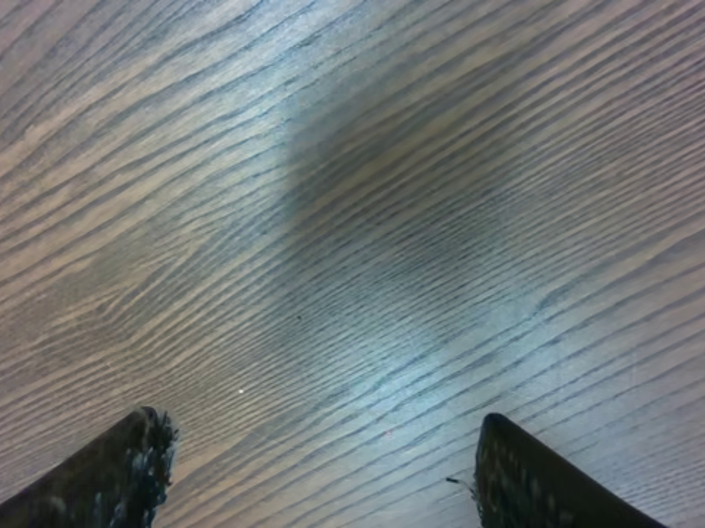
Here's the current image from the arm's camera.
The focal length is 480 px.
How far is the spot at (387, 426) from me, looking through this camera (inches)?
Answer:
~9.1 inches.
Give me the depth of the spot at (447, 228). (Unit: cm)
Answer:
~19.3 centimetres.
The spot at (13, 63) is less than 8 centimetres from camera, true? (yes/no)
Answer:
No.
